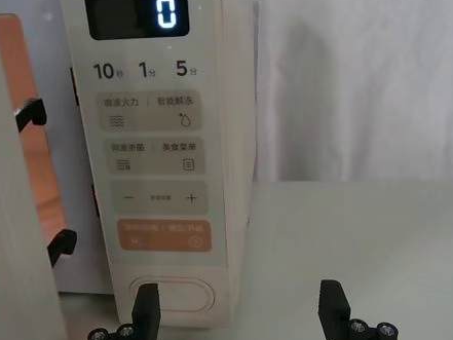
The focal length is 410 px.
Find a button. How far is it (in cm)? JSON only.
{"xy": [172, 297], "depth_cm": 27.1}
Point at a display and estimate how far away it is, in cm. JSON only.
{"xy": [136, 11], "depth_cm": 20.3}
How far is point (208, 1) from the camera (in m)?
0.199
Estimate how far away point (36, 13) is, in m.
0.209
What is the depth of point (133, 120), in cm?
22.5
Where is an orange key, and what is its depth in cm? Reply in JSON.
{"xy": [164, 235], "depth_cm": 25.2}
